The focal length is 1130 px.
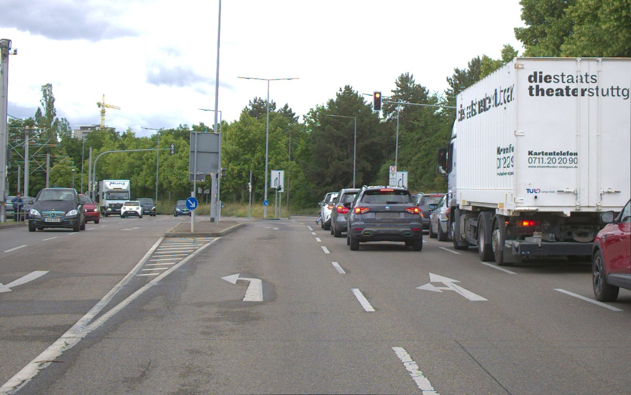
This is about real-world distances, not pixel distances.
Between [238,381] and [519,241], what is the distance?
1238 centimetres

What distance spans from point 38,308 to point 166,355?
4.20m

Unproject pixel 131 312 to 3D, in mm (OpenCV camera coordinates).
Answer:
(-2131, 1381, 13195)

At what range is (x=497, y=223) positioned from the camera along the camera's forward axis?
73.6 feet

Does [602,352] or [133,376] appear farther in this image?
[602,352]

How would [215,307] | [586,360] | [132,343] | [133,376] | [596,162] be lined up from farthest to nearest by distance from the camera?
[596,162] > [215,307] > [132,343] > [586,360] > [133,376]

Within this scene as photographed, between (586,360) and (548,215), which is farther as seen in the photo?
(548,215)

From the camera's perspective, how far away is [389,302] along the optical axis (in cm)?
1449

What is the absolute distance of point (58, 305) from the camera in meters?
13.9

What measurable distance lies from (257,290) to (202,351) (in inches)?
240

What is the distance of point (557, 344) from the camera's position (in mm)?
10699

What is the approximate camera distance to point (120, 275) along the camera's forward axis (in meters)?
18.8

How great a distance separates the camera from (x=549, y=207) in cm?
1910

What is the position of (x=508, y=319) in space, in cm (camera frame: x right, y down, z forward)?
(221, 142, 1273)

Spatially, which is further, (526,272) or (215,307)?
(526,272)

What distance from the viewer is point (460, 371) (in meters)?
9.16

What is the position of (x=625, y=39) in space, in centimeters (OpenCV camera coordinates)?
(871, -428, 3146)

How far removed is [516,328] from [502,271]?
8.31 meters

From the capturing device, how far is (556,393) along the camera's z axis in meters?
8.11

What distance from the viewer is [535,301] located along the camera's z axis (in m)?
14.7

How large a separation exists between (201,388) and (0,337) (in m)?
3.52

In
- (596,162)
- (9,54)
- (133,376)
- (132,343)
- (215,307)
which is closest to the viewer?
(133,376)

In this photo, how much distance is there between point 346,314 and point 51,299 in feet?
13.3
